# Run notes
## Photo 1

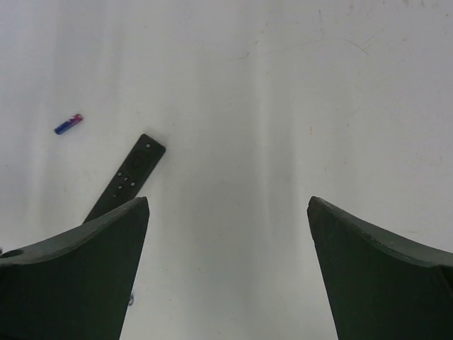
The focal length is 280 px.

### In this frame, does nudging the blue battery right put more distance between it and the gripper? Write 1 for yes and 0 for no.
0

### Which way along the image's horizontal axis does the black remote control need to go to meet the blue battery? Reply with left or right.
left

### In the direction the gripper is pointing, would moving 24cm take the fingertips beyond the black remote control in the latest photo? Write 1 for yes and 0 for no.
1

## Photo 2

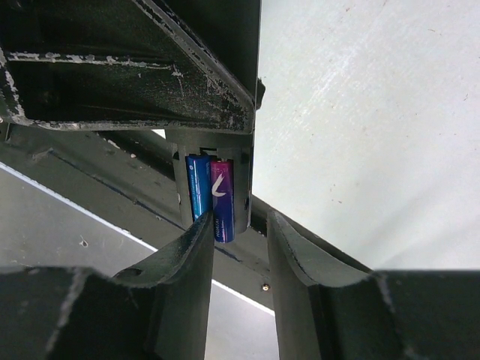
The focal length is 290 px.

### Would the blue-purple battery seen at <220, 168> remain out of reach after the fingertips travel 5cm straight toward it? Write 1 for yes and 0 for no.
0

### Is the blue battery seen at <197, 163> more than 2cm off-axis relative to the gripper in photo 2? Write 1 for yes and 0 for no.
1

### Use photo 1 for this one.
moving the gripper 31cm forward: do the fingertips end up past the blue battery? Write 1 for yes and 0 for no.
1

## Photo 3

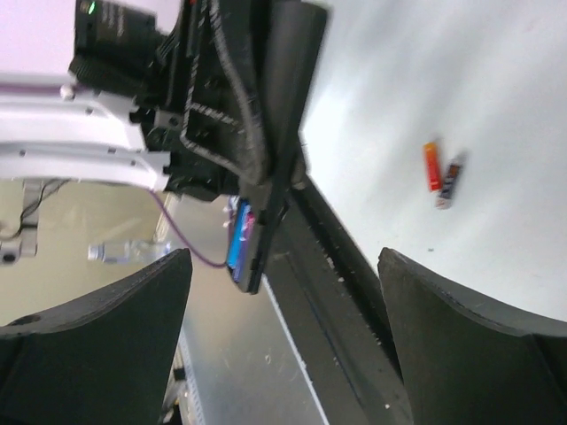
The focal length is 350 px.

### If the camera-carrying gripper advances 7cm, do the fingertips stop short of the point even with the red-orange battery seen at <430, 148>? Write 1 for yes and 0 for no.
1

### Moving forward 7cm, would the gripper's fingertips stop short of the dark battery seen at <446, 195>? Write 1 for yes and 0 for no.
1

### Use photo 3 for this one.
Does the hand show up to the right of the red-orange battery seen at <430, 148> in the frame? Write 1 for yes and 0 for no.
0

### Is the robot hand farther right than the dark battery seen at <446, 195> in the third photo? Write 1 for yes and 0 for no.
0

